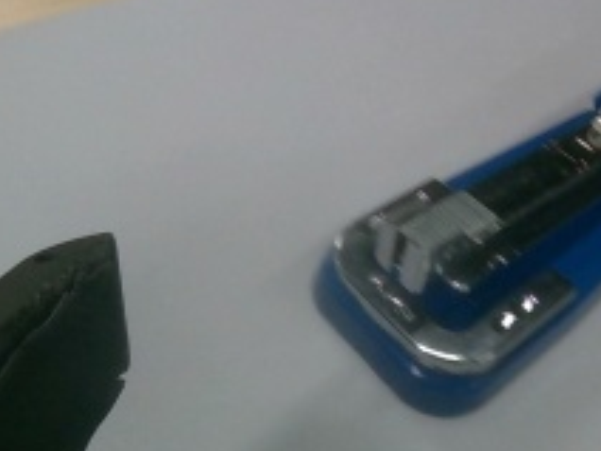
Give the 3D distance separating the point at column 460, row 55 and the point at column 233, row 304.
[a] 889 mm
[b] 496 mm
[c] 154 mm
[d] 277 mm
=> c
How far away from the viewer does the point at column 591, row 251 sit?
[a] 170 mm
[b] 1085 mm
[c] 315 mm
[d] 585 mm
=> a
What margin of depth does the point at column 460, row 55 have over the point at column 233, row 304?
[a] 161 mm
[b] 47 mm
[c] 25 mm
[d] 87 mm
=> d
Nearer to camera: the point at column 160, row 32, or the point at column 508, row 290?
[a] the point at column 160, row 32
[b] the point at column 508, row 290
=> b
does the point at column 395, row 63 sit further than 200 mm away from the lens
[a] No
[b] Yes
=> b
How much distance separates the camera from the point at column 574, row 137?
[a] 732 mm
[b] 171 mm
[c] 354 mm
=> b
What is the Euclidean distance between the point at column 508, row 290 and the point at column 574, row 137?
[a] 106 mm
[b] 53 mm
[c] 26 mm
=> b
